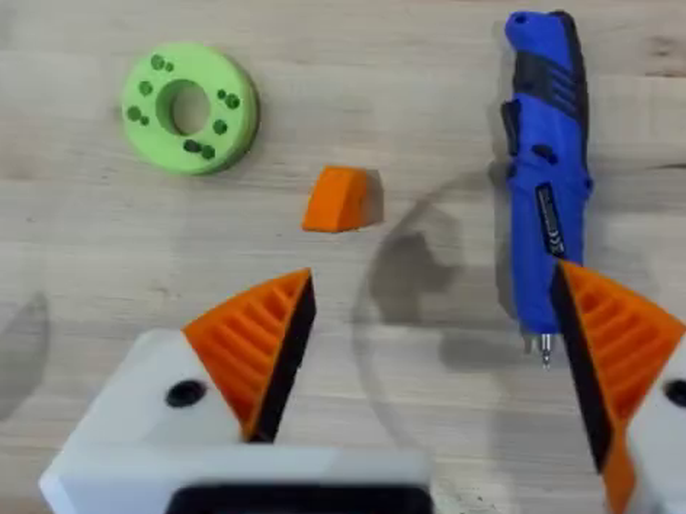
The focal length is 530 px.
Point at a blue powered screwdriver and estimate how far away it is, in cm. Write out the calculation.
Pixel: (547, 113)
Edges: (510, 190), (591, 186)
Size in pixels = sqrt((591 - 510)^2 + (190 - 186)^2) = 81 px
Real size: about 5.1 cm
Distance from the camera = focal length * real size / size in pixels = 530 * 5.1 / 81 = 33.4 cm
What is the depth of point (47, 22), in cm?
37.9
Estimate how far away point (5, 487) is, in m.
0.41
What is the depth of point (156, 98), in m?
0.36
